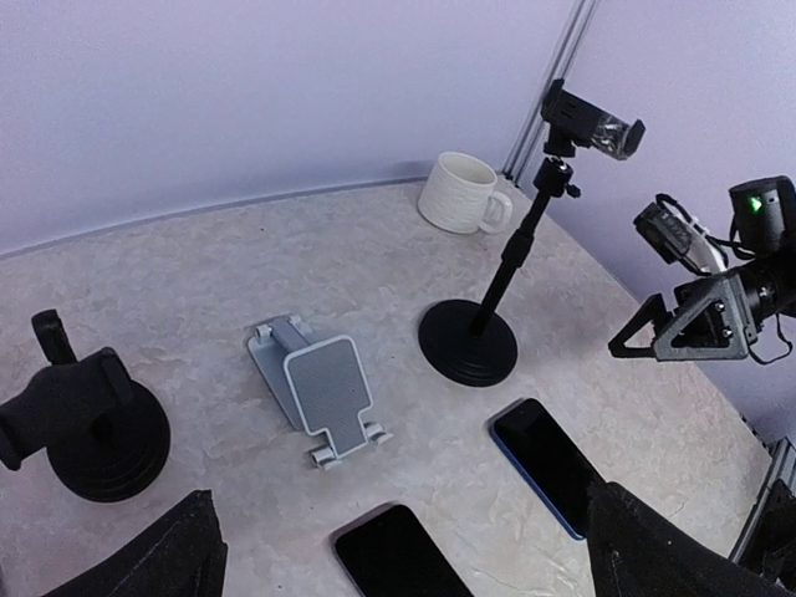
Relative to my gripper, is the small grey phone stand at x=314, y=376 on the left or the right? left
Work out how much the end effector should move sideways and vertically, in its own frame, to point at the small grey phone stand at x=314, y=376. left: 6.7cm, down: 11.6cm
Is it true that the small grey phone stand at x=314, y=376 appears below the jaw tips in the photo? nope
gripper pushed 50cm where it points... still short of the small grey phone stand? nope
